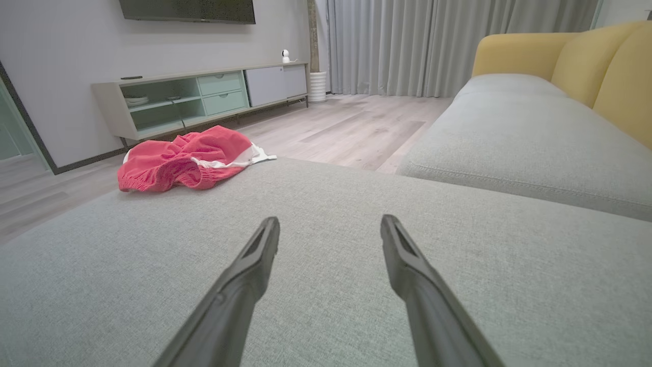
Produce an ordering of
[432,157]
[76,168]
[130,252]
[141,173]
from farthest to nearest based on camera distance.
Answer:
[76,168], [432,157], [141,173], [130,252]

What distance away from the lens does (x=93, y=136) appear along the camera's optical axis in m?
1.733

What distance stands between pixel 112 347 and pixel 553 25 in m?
3.977

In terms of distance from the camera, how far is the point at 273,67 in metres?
2.477

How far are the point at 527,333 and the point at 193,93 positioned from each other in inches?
92.81

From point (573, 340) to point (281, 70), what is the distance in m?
2.895

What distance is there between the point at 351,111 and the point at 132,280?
2792mm

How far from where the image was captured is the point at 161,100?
6.095ft

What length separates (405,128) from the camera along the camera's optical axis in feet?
6.748

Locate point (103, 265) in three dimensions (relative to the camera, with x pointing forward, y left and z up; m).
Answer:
(0.273, 0.251, -0.069)

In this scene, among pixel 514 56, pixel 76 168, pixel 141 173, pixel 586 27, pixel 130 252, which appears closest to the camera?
pixel 130 252

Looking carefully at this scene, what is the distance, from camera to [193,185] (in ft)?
1.331

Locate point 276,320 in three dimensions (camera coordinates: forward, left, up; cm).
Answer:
(19.6, 3.9, -9.2)

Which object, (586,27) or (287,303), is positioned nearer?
(287,303)

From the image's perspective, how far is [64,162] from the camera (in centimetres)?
163.5

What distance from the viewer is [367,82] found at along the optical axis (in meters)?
3.734

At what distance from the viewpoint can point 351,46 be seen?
362.0 centimetres

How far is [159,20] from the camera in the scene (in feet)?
5.937

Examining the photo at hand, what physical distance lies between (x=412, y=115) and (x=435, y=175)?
2190 millimetres

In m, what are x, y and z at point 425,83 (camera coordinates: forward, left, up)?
(3.353, -1.333, 1.619)

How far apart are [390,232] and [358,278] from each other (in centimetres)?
13.9

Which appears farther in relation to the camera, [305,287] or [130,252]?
[130,252]

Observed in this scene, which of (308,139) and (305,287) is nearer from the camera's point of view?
(305,287)
